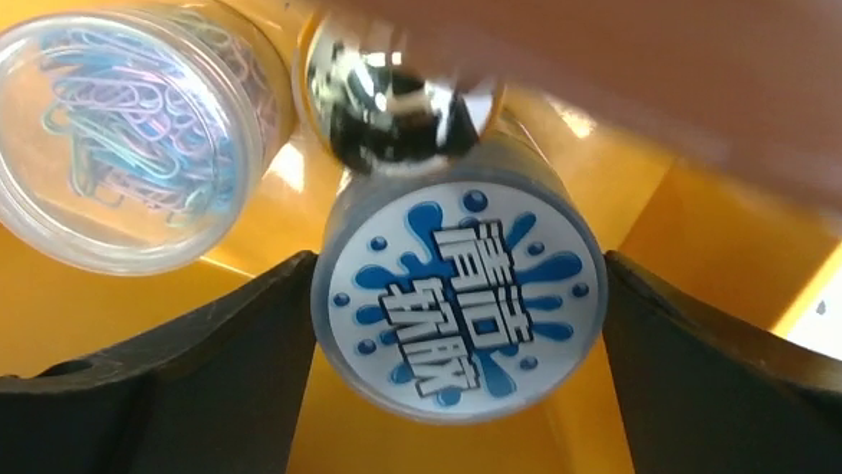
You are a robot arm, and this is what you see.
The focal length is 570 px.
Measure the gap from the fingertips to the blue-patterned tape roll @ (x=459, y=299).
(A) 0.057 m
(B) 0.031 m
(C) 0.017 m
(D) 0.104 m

B

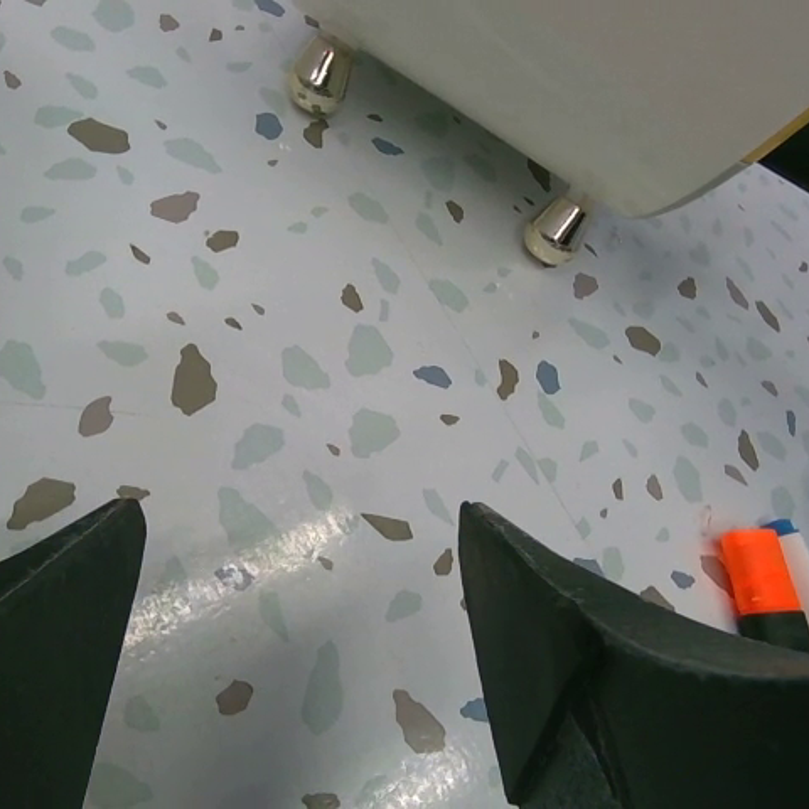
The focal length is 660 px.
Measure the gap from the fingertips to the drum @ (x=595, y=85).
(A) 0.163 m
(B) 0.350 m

A

